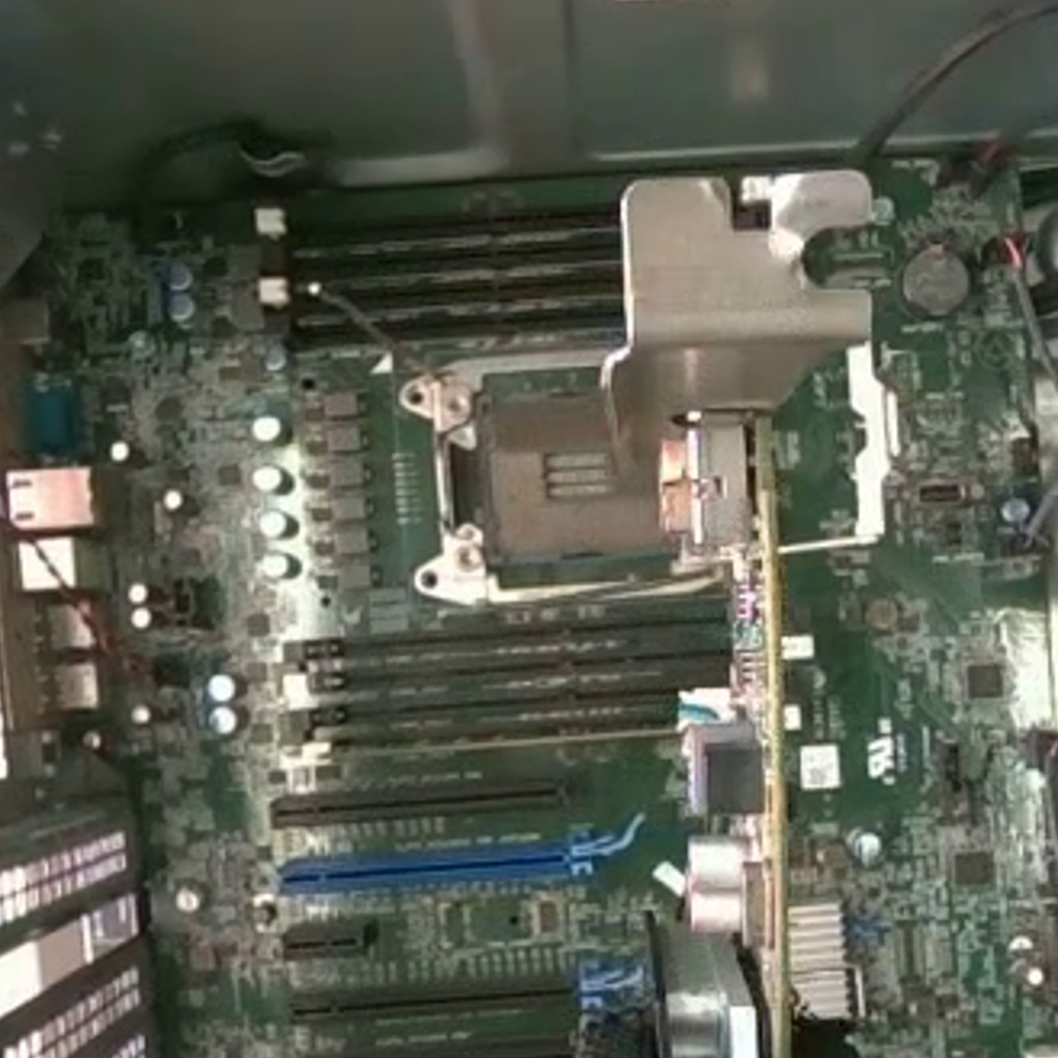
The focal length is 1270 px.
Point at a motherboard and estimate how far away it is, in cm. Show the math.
Pixel: (426, 689)
Edge pixels: (78, 720), (1042, 631)
Span in pixels = √((1042 − 78)² + (720 − 631)²) = 968 px
True span ≈ 29.6 cm
Depth = focal length × true span / span in pixels = 1270 × 29.6 / 968 = 38.8 cm
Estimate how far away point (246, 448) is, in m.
0.39
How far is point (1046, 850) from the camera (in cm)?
39.5
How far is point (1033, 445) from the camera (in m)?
0.39
